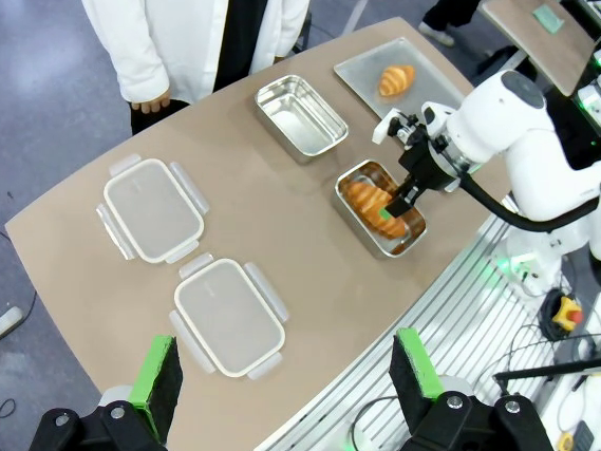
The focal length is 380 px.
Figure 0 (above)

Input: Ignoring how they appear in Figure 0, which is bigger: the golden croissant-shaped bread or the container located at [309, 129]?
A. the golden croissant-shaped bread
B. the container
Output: B
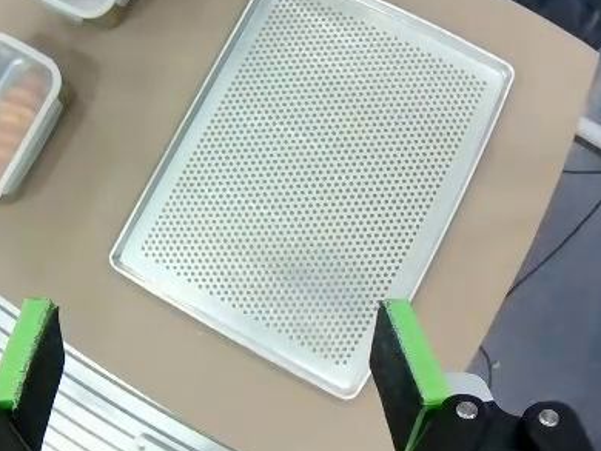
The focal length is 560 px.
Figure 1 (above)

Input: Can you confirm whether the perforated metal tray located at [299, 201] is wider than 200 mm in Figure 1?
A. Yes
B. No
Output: A
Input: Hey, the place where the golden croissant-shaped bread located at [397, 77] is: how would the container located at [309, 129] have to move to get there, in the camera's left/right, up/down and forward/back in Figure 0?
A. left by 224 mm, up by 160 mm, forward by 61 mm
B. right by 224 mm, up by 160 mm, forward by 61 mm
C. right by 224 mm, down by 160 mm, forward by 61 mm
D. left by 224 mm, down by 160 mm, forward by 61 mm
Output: B
